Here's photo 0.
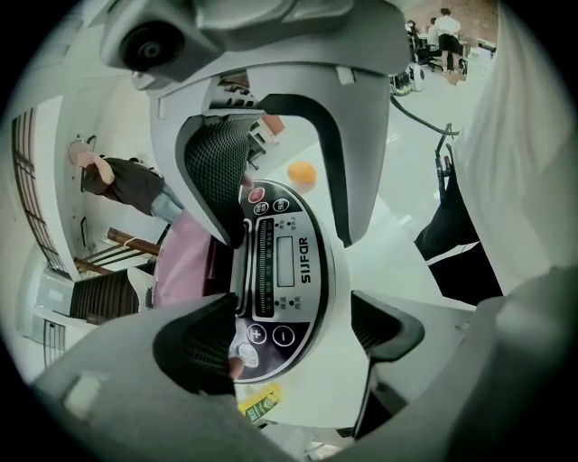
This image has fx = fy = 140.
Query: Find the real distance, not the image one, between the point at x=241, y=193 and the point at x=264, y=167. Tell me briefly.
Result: Close to 209.6 cm.
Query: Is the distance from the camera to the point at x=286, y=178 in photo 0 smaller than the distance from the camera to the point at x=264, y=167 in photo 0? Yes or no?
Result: Yes
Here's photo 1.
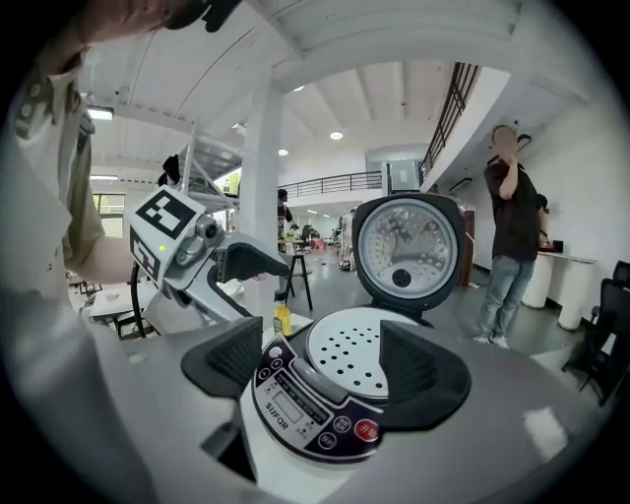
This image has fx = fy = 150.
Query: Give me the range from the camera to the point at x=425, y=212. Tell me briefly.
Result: Somewhere near 26.1 cm.
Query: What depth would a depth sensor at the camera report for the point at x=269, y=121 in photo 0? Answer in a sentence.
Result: I'd say 203.9 cm.
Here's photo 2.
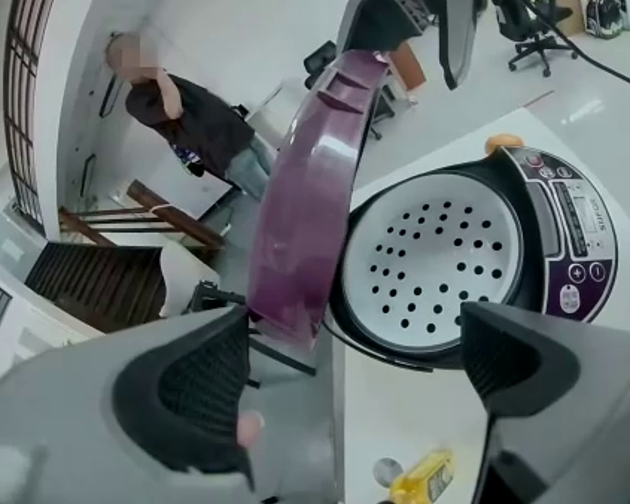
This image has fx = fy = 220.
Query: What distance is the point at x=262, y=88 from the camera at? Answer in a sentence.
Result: The depth is 221.6 cm.
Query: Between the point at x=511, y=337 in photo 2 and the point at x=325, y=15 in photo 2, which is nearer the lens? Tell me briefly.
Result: Looks like the point at x=511, y=337 in photo 2.
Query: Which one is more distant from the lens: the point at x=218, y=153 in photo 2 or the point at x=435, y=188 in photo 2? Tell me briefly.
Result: the point at x=218, y=153 in photo 2
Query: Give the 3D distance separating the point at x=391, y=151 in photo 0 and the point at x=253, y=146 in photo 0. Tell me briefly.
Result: Best guess: 204.5 cm.
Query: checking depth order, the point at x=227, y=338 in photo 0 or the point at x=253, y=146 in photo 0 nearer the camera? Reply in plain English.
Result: The point at x=227, y=338 in photo 0, by the look of it.
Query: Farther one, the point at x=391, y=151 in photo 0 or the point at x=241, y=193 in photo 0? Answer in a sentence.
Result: The point at x=391, y=151 in photo 0 is the farther one.
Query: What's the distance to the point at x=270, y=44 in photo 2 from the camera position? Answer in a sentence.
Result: The camera is 178.0 cm from the point at x=270, y=44 in photo 2.
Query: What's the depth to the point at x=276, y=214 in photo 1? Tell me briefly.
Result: Roughly 123.9 cm from the viewpoint.
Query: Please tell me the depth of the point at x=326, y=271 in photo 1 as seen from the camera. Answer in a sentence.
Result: The point at x=326, y=271 in photo 1 sits about 338.3 cm away.
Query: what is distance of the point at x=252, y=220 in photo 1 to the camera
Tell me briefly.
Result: Close to 106.0 cm.
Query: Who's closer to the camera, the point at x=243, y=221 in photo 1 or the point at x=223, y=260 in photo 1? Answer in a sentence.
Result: The point at x=223, y=260 in photo 1 sits closer.
